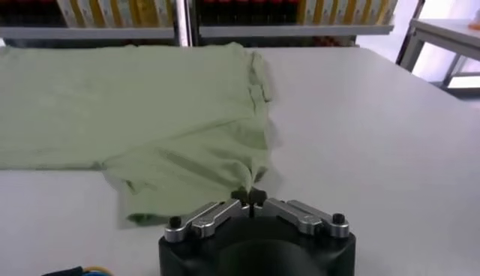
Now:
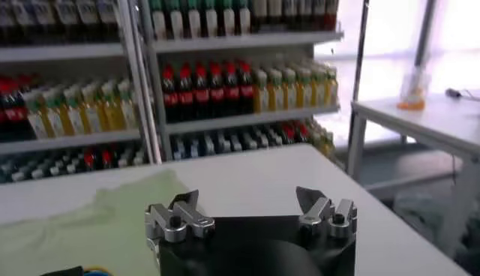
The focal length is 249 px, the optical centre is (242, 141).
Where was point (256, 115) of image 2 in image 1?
[299, 26]
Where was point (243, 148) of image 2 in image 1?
hidden
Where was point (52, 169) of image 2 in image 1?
hidden
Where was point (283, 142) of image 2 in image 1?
hidden
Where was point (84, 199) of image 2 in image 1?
[131, 66]
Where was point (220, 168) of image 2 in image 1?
[271, 56]
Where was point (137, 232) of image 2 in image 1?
[193, 94]
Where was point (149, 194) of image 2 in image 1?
[199, 69]
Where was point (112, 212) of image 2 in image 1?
[163, 78]
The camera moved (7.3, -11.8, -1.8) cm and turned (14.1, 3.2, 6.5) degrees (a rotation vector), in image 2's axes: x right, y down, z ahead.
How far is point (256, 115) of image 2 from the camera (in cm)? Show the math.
Match in image 1: (299, 26)
Lens distortion: small
Without the rotation = (299, 26) rotated by (-14.1, -3.2, -6.5) degrees = (272, 90)
Parallax in y = 90 - 115 = -25 px
Pixels from centre = 90 - 141 = -51 px
Depth = (focal length * move down - pixels from centre * move ahead) / parallax = (249 * (-11.8) - (-51) * (-1.8)) / (-25) = (-2938.2 - 91.8) / (-25) = -3030 / (-25) = 121.2 cm
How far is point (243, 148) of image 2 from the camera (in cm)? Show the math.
Match in image 1: hidden, so can't triangulate
Depth: about 130.9 cm
